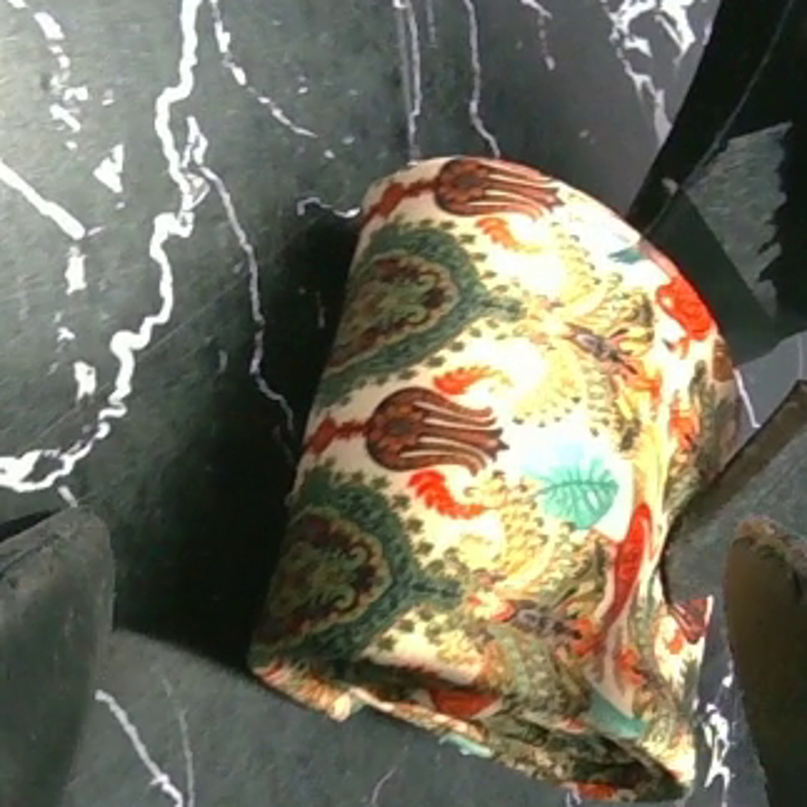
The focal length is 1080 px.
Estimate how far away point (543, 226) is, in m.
0.154
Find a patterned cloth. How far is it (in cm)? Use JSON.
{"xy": [525, 410], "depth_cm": 14.6}
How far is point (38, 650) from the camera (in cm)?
12.3
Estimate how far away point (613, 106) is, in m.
0.240
